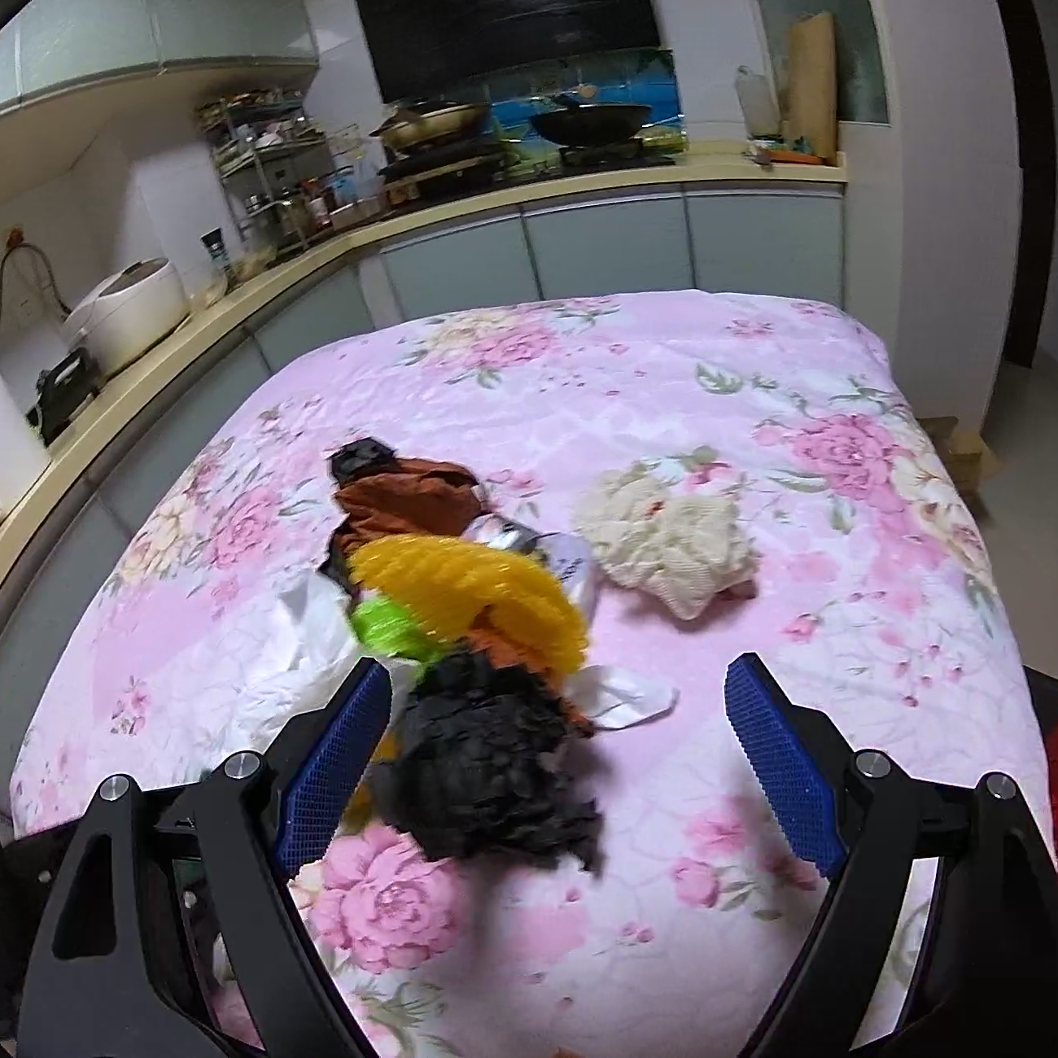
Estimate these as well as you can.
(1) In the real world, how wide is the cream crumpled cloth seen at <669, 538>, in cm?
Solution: 4.3cm.
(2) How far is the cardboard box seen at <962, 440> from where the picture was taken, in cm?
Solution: 84.8cm.
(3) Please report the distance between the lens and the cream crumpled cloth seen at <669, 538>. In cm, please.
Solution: 18.9cm.
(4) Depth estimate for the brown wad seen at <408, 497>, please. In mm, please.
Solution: 242mm.
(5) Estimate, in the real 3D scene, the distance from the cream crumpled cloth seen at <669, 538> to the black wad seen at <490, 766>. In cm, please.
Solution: 10.7cm.
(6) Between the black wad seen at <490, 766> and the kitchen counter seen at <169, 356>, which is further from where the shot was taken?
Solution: The kitchen counter.
